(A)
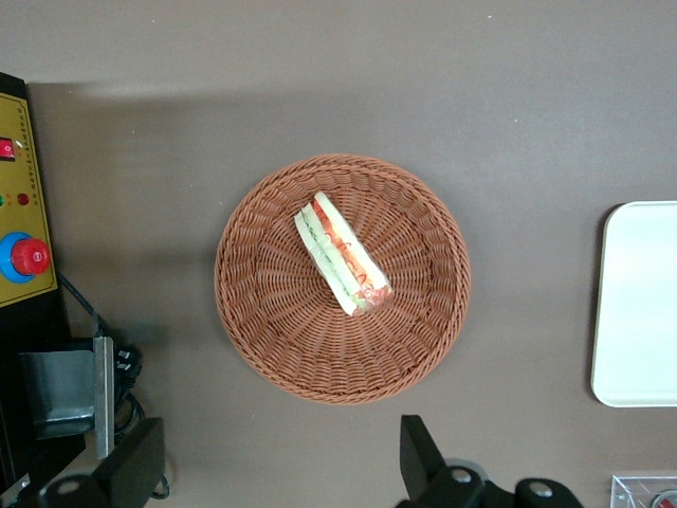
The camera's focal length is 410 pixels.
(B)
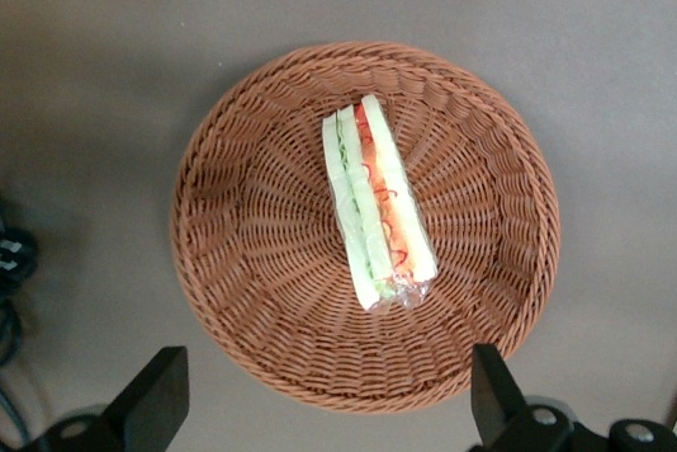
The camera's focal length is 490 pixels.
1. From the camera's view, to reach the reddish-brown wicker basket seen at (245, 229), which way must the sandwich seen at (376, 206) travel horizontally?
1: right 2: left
2
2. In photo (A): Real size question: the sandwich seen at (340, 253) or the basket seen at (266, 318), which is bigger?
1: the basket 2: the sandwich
1
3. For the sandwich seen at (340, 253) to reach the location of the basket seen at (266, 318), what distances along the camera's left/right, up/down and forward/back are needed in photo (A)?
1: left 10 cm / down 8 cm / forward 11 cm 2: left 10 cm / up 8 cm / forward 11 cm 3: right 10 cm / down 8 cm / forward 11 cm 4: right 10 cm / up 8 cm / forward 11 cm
1
